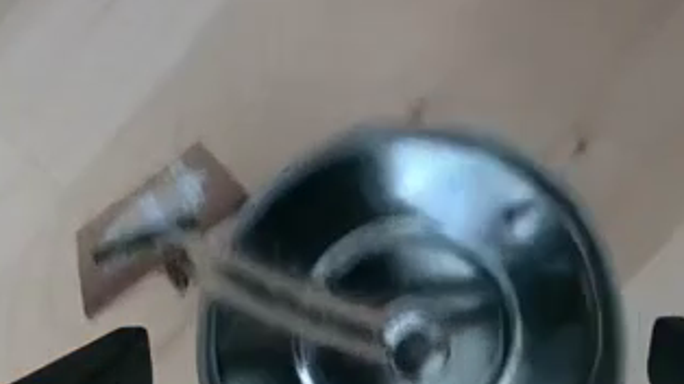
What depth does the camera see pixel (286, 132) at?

From the viewpoint of this photo, pixel (286, 132) is 20.5 cm away.

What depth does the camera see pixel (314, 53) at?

From the viewpoint of this photo, pixel (314, 53) is 20.6 cm away.

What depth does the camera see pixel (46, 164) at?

From the viewpoint of this photo, pixel (46, 164) is 20.0 cm away.

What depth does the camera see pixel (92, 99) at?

From the viewpoint of this photo, pixel (92, 99) is 20.1 cm away.

